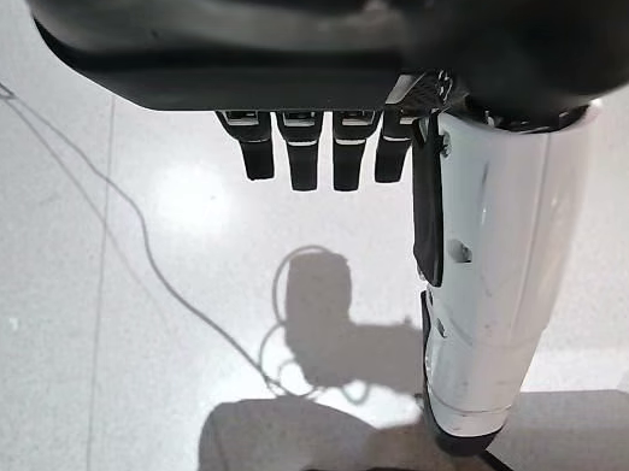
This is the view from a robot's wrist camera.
From where the picture was taken, the spot at pixel (624, 153) is about 53.9 centimeters away.
The front-to-back separation from the spot at pixel (35, 334) back to the spot at pixel (6, 12) is 13.5 centimeters.
The distance between the lens and the spot at pixel (82, 310) is 51.2 centimeters.
Seen from the camera, the spot at pixel (39, 194) lies at a depth of 55.5 centimeters.
From where the picture was taken, the spot at pixel (110, 257) is about 52.9 centimeters away.
The segment joining the spot at pixel (6, 12) and the spot at pixel (110, 257) has a length of 47.6 centimeters.
